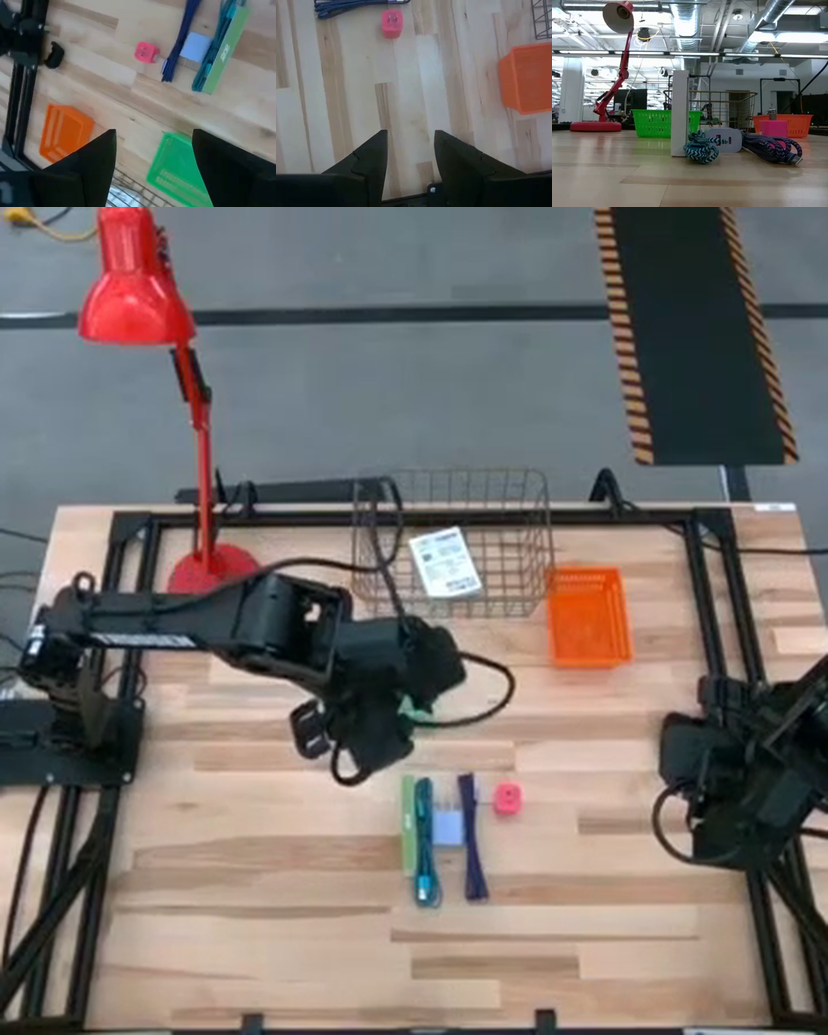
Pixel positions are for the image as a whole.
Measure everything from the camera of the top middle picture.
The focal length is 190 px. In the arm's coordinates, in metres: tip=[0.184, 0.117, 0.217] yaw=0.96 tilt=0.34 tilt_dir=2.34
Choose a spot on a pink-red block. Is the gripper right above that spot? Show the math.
Pink-red block: pixel (393, 23)
Going straight down, the gripper lands at: (391, 111)
Gap right in the picture: about 0.001 m
Gap up in the picture: about 0.147 m
Picture right, in the arm's axes = (cos(yaw), sin(yaw)) = (cos(0.96), sin(0.96)) = (0.574, 0.819)
Picture up, in the arm's axes = (-sin(yaw), cos(yaw)) = (-0.819, 0.574)
Move = gap right * picture right + gap up * picture up = 0.001 * (0.574, 0.819) + 0.147 * (-0.819, 0.574) = (-0.120, 0.085) m
New position = tip + move = (0.184, 0.117) + (-0.120, 0.085) = (0.064, 0.202) m
Length of the move = sqrt((-0.120)^2 + 0.085^2) = 0.147 m
Lined up (within 0.02 m)? 0.147 >= 0.02, so no
